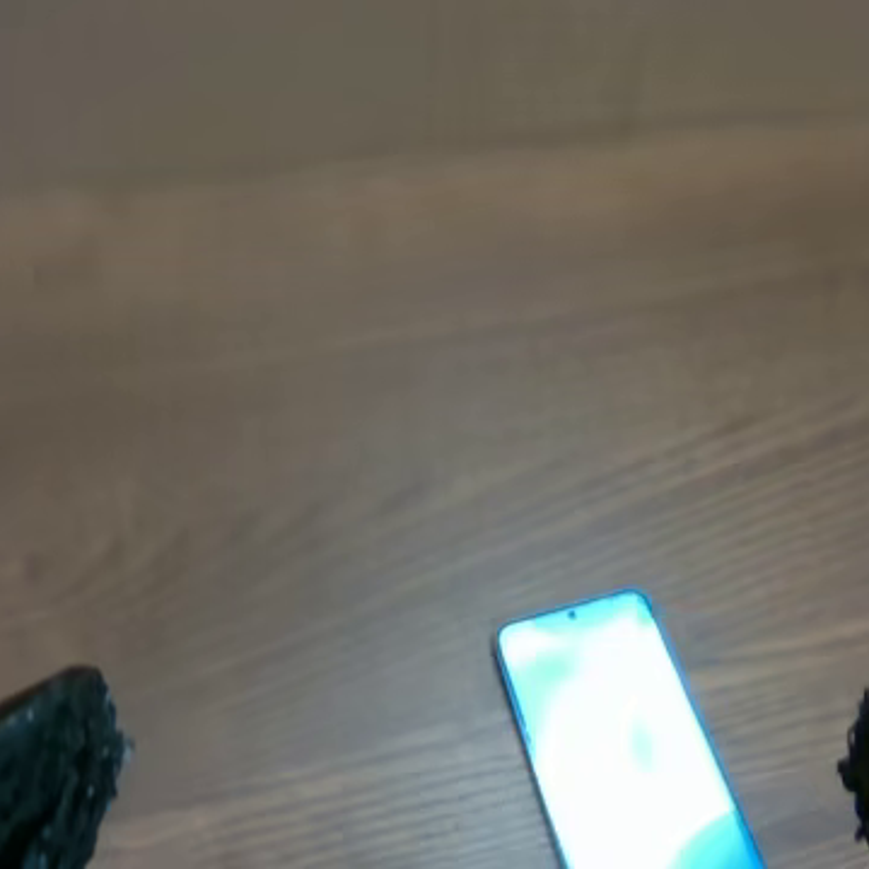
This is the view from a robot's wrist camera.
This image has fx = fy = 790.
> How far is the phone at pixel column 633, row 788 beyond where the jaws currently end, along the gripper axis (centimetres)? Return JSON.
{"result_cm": 15.1}
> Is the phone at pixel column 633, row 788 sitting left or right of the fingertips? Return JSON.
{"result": "right"}
